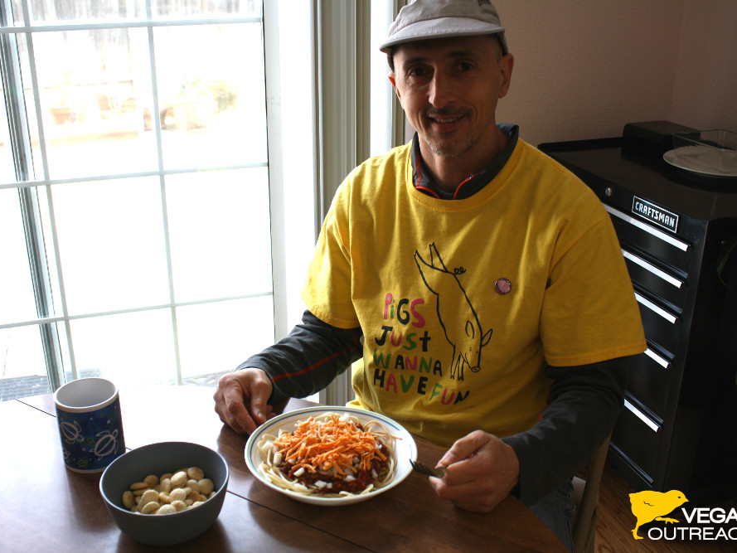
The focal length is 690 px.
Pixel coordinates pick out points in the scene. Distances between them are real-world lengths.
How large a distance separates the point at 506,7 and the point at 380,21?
45 cm

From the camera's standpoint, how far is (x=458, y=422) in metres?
1.28

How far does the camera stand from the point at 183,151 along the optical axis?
2.20 m

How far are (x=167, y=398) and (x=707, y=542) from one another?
5.51 ft

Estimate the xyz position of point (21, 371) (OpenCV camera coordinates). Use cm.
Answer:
(-114, 31, 227)

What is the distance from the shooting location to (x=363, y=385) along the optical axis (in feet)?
4.66

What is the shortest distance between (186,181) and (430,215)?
45.4 inches

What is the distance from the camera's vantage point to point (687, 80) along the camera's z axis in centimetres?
249

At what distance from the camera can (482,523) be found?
3.12 ft

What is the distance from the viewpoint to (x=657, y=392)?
196 centimetres

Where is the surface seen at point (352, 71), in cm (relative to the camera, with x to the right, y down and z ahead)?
(-5, -59, 198)

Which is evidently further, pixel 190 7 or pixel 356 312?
pixel 190 7

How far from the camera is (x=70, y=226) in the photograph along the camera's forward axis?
2.16 metres

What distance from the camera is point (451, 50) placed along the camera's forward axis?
4.13 feet

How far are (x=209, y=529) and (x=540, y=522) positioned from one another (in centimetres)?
45

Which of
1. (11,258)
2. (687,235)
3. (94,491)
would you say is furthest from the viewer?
(11,258)

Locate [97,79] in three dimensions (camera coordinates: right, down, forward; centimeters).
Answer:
(-80, -58, 203)

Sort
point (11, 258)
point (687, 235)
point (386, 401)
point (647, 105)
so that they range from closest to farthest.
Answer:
point (386, 401), point (687, 235), point (11, 258), point (647, 105)

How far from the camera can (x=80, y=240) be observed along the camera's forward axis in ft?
7.18

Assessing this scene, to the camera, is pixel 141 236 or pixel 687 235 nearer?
pixel 687 235

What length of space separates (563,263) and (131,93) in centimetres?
147

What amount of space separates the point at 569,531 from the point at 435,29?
92cm

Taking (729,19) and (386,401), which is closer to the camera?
(386,401)
